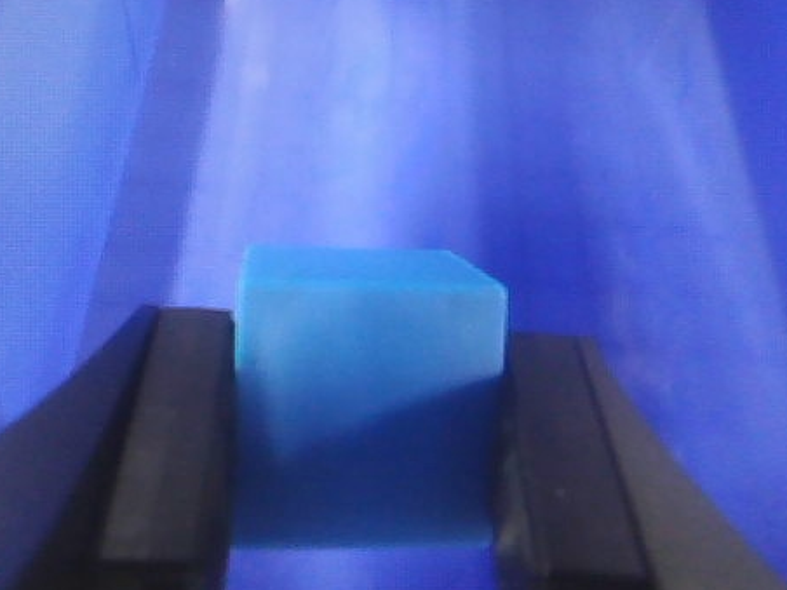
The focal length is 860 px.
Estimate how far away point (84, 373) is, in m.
0.10
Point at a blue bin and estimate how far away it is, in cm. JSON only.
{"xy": [605, 60], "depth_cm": 46.3}
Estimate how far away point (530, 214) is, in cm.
40.1
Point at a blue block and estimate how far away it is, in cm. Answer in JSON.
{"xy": [369, 350], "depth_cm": 10.2}
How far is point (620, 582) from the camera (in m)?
0.07
